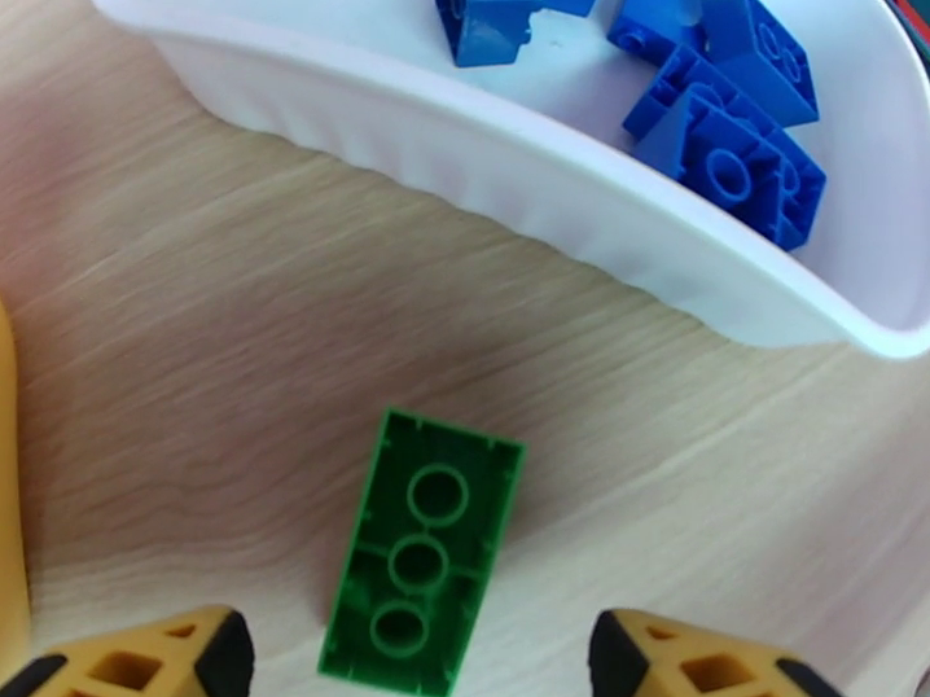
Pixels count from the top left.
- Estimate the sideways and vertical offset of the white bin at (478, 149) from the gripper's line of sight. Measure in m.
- right by 0.009 metres and up by 0.077 metres
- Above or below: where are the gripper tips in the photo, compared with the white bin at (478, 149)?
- below
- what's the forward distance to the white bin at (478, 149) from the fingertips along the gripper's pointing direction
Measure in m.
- roughly 0.043 metres
